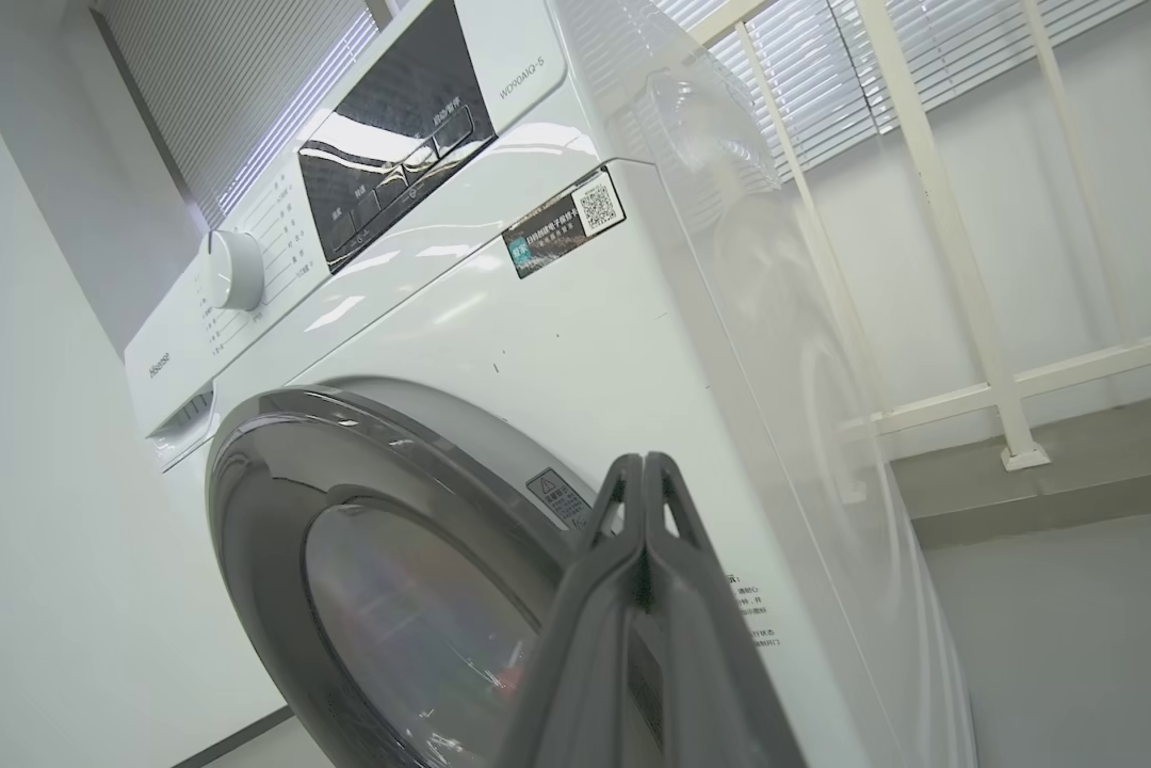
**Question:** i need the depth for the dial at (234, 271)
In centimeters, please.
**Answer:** Measured from the camera, the dial at (234, 271) is 34.2 cm away.

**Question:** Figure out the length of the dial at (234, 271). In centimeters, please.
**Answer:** The length of the dial at (234, 271) is about 5.2 cm.

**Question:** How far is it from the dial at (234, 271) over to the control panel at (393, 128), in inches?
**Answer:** Going straight from the dial at (234, 271) to the control panel at (393, 128) covers 6.2 in.

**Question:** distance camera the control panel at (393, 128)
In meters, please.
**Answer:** In this image, the depth of the control panel at (393, 128) is roughly 0.283 m.

